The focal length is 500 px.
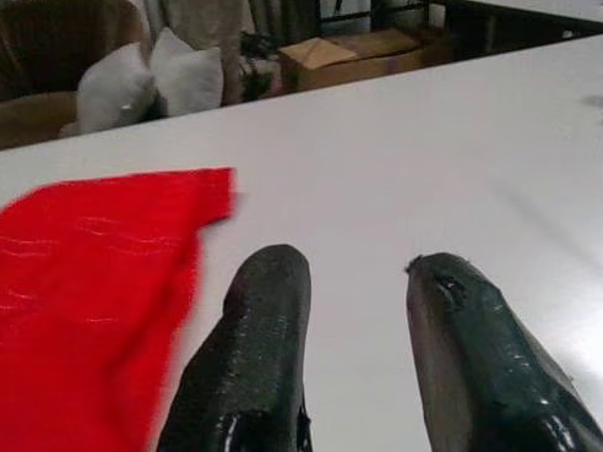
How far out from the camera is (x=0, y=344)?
0.783ft

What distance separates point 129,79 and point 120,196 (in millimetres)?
905

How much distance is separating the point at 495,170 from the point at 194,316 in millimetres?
295

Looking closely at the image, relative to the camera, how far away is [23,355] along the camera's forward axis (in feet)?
0.77

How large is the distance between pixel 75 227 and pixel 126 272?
0.297ft

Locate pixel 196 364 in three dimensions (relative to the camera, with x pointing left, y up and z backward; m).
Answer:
(0.014, -0.019, -0.068)

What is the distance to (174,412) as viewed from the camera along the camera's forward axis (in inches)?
2.49

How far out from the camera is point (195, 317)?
1.045ft

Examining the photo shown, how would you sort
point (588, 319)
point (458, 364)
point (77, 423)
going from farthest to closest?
1. point (588, 319)
2. point (77, 423)
3. point (458, 364)

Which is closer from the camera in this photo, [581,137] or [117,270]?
[117,270]

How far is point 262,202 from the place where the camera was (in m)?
0.43

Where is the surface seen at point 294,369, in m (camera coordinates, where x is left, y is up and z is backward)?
(0.001, -0.019, -0.066)

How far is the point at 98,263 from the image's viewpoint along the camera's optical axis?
1.174ft

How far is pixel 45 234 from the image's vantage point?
40.0cm

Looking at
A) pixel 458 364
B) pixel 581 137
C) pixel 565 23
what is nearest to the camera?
pixel 458 364

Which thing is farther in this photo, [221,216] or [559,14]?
[559,14]

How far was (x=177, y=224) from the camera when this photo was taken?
0.38 meters

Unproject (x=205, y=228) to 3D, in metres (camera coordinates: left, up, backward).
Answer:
(0.077, -0.002, -0.409)

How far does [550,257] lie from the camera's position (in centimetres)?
33.3

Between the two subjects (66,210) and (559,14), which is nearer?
(66,210)

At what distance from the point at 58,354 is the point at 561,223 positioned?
34.2 centimetres

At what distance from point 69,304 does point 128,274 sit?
4.0 centimetres

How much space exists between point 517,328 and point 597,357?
0.24m
